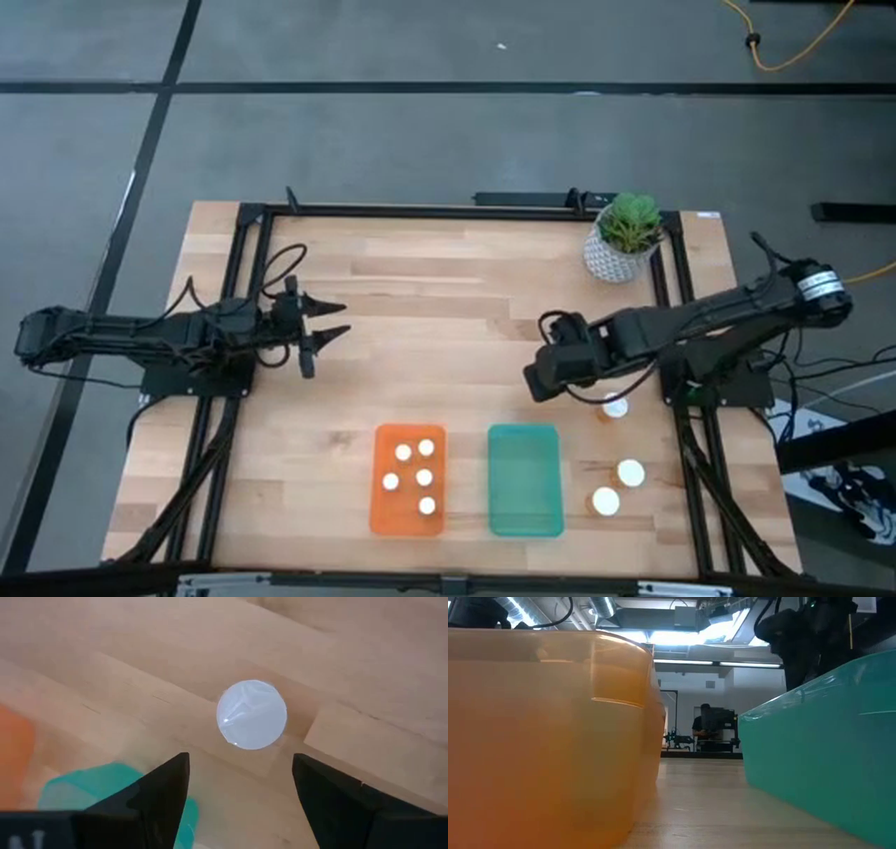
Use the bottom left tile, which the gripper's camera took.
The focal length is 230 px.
From the lens, the white-capped medicine bottle @ (251,714) is about 0.147 m away.
The alignment correction needed for the white-capped medicine bottle @ (251,714) in the gripper's own frame is 0.008 m to the right and 0.008 m up.
